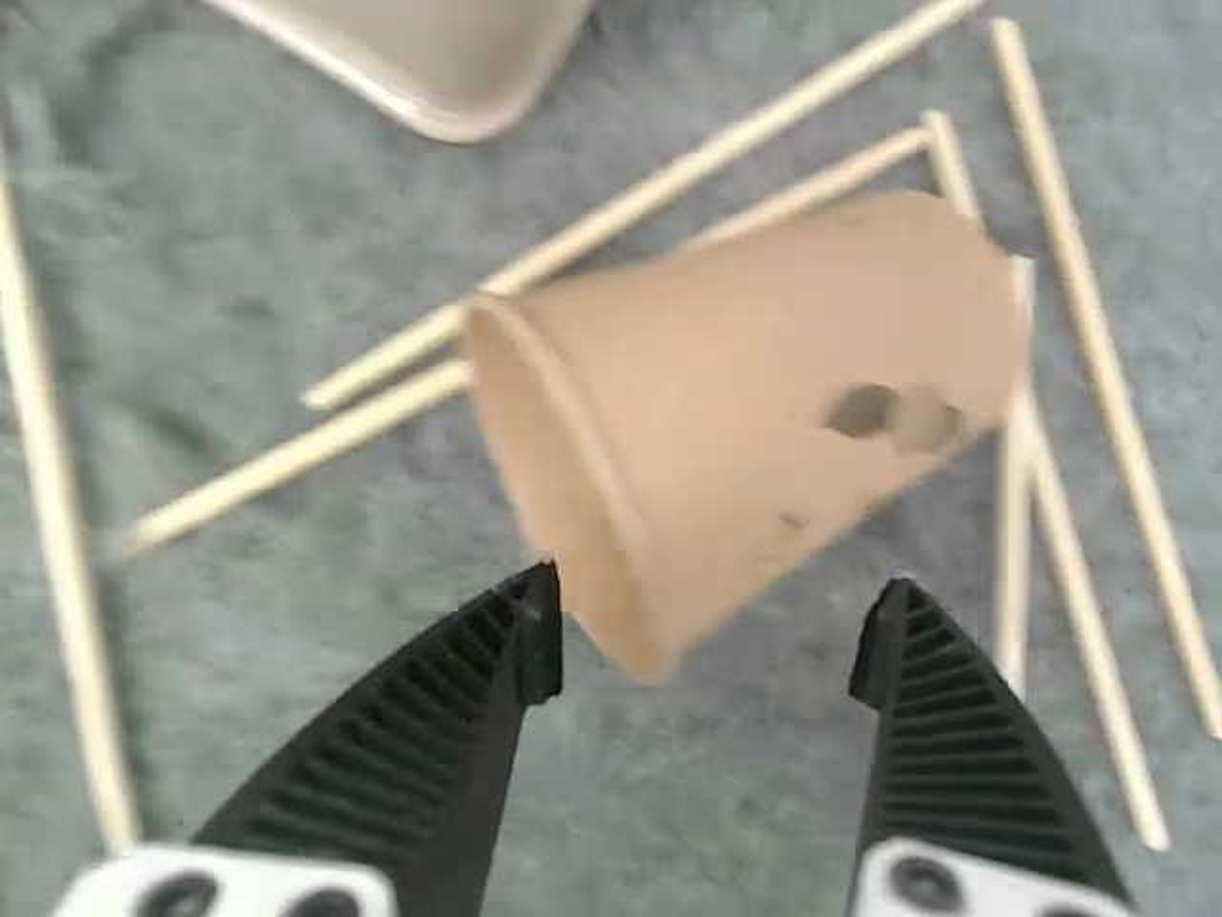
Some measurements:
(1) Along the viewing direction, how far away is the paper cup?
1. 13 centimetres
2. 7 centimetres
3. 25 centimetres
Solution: 1. 13 centimetres
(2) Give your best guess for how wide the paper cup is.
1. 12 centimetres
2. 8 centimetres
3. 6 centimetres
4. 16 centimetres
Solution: 3. 6 centimetres
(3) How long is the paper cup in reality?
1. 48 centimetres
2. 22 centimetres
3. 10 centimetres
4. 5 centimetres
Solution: 3. 10 centimetres
